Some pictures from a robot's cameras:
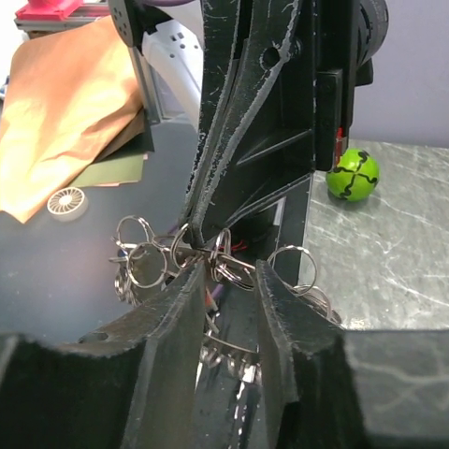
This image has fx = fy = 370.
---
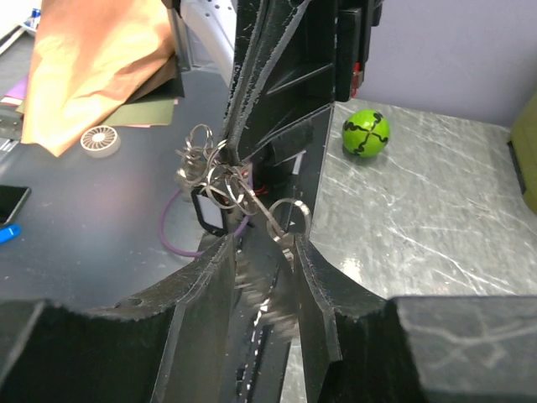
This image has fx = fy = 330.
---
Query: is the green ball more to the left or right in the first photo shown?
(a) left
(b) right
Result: (b) right
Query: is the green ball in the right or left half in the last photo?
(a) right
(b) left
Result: (a) right
